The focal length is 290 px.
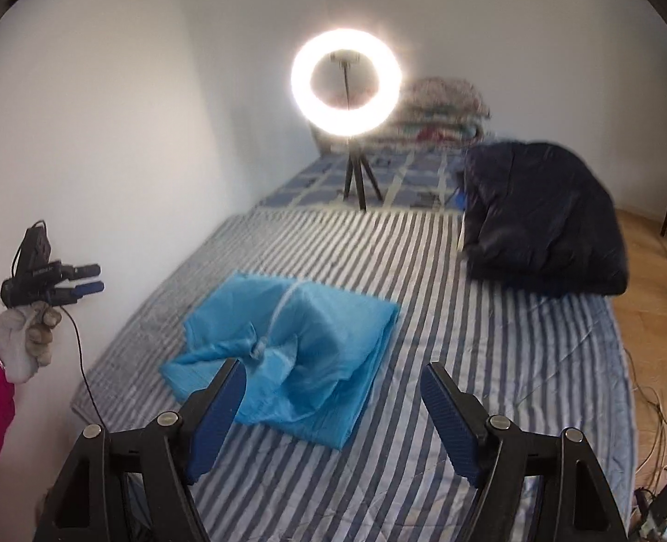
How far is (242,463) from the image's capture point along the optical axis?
292mm

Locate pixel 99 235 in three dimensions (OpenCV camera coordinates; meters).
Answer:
(-0.541, -0.090, 0.491)

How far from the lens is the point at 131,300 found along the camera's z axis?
584mm

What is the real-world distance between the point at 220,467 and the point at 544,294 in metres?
0.536

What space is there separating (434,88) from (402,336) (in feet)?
3.439

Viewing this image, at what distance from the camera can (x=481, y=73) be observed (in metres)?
1.162

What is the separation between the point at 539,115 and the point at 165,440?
1.917 metres

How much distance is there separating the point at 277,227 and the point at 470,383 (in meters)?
0.598

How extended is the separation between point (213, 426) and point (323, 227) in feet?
2.059

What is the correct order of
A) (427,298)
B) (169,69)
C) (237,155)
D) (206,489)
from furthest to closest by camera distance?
(237,155) > (169,69) > (427,298) > (206,489)

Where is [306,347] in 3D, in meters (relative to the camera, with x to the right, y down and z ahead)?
(-0.035, 0.100, 0.361)

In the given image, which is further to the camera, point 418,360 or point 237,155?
point 237,155

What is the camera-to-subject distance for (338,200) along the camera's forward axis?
810mm

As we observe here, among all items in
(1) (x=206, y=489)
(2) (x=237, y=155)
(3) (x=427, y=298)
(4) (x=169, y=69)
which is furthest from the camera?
(2) (x=237, y=155)

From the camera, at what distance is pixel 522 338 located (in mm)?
330

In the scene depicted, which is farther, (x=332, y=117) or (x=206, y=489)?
(x=332, y=117)

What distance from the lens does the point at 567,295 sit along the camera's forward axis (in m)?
0.354

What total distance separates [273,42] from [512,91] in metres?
1.297

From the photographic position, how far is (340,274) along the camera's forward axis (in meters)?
0.534

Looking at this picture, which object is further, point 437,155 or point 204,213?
point 437,155

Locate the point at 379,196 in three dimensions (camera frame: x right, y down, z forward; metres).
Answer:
(0.129, -0.209, 0.775)

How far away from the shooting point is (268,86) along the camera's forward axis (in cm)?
94.0

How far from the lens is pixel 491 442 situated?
0.207 feet
